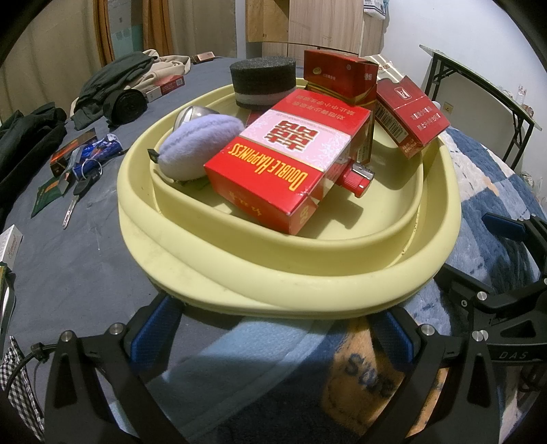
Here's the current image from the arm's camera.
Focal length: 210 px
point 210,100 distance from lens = 185 mm
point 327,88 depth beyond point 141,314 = 35 mm
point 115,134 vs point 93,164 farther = point 115,134
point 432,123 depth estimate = 110 mm
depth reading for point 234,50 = 1623 mm
